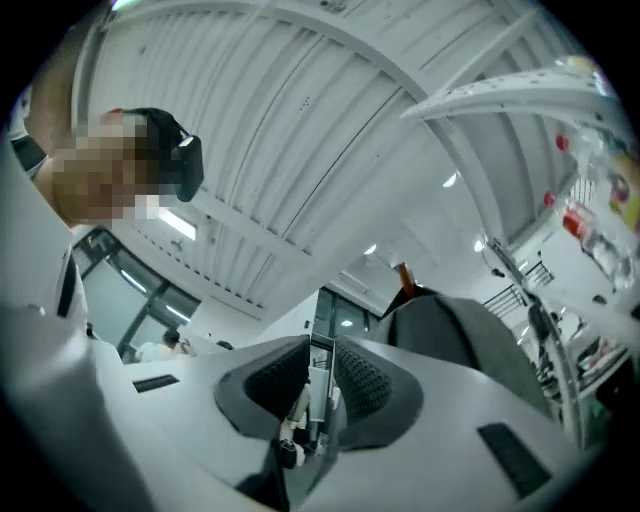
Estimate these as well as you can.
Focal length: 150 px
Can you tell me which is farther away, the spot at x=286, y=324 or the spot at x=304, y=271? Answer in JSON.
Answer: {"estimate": "spot at x=286, y=324"}
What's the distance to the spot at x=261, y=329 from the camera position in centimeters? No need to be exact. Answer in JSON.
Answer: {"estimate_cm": 318}
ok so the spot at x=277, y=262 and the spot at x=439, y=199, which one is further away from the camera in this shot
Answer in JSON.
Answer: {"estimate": "spot at x=439, y=199"}
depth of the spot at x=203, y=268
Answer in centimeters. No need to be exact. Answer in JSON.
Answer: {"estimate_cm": 253}
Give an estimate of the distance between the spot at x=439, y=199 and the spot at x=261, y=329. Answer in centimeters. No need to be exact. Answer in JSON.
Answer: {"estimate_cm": 628}
